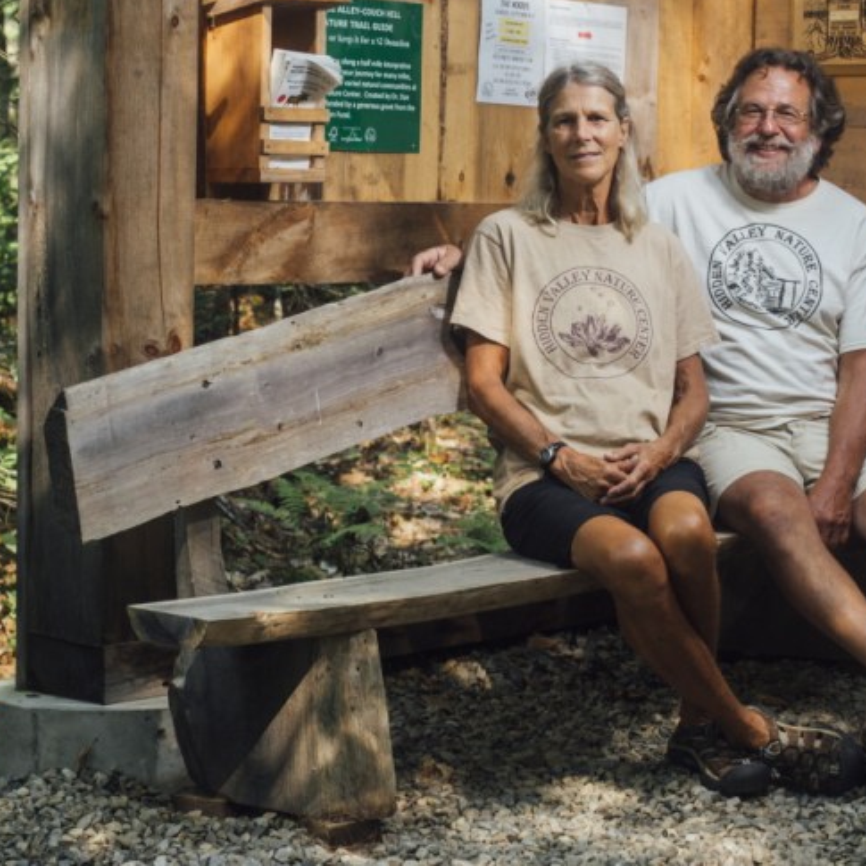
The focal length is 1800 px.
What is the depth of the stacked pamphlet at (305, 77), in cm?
488.7
